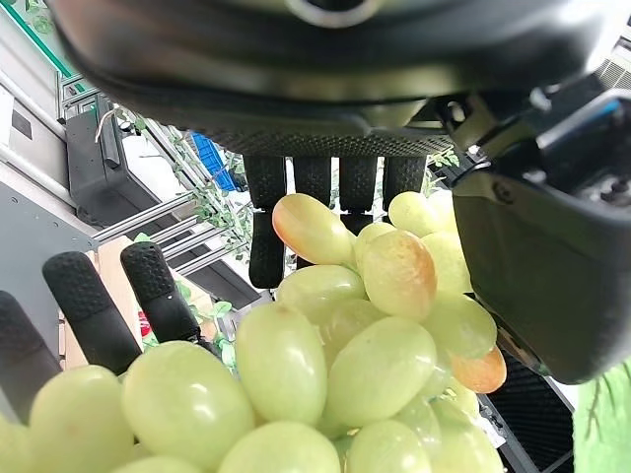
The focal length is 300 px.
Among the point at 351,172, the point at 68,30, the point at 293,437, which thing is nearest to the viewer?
the point at 68,30

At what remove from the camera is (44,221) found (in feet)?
1.95

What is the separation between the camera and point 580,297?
61mm

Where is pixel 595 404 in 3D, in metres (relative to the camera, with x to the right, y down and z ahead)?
(0.143, 0.086, 0.164)

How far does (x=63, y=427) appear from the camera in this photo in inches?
2.66

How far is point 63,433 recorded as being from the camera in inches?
2.65

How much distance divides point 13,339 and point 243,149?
0.11 metres

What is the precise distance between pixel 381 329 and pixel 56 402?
0.263 ft

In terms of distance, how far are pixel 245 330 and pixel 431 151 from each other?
0.07 metres

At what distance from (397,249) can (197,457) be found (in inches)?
2.72

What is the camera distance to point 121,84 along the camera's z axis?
0.05m

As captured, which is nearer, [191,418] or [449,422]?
[191,418]

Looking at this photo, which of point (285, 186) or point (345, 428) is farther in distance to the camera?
point (285, 186)

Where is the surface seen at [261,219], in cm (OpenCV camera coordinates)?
(-3.1, -1.2, 13.1)

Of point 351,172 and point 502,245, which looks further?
point 351,172

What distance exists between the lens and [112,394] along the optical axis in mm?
71

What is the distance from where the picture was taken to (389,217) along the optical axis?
0.12 m

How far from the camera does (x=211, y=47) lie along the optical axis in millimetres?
46

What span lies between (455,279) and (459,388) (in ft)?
0.11

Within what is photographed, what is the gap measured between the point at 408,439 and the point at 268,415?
3.5 centimetres

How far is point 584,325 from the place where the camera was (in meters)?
0.06

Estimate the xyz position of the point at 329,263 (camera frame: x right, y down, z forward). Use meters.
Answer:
(-0.001, 0.006, 0.100)

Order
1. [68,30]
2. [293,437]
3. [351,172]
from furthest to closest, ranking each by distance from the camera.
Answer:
[351,172] > [293,437] > [68,30]
